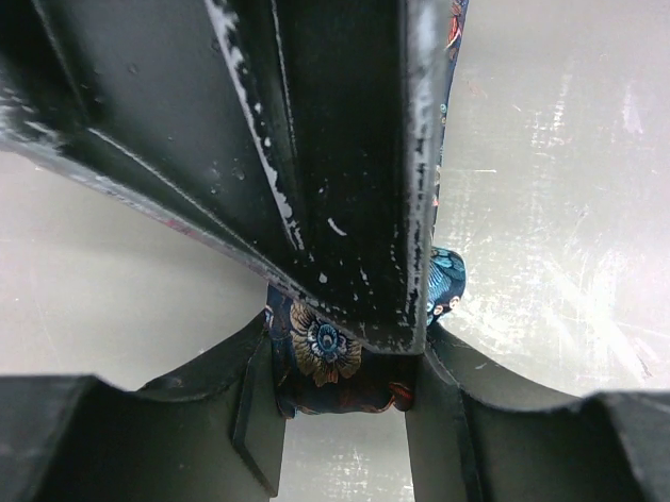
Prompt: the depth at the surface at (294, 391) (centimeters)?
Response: Approximately 10.8 centimeters

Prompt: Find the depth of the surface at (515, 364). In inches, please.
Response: Approximately 5.9 inches

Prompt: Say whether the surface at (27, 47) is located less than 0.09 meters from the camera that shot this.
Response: Yes

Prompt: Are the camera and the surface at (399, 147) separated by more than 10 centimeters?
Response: No

